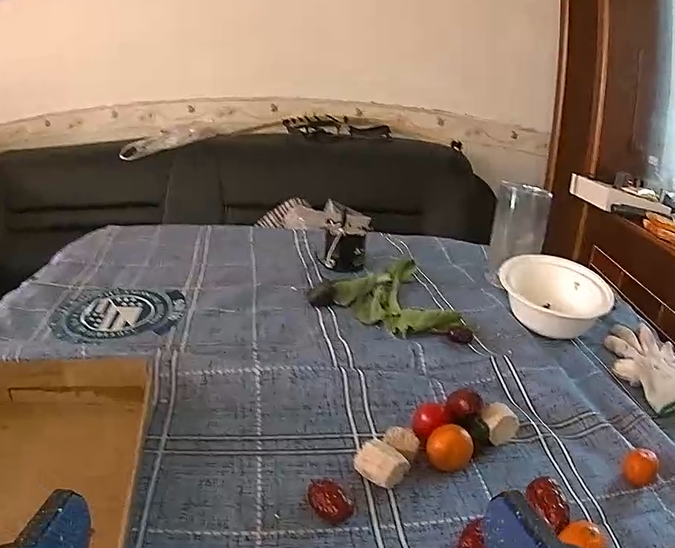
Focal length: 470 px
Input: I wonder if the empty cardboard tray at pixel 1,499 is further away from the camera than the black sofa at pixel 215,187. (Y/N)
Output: N
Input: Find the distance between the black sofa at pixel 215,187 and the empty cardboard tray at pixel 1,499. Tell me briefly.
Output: Around 4.2ft.
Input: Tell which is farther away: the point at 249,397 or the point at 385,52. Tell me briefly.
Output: Farther: the point at 385,52
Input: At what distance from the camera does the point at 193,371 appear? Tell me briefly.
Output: About 1.2ft.
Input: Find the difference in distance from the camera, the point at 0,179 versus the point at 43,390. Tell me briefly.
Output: 3.4ft.
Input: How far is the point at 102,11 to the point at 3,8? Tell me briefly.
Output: Approximately 1.6ft.
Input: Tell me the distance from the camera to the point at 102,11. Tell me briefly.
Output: Close to 4.6ft.
